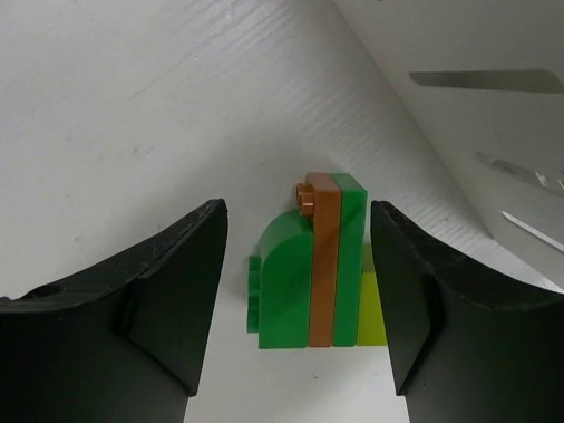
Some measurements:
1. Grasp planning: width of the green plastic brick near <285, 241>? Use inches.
0.7 in
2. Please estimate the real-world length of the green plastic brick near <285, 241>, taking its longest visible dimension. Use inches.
2.1 in
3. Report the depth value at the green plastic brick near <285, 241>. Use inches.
6.3 in
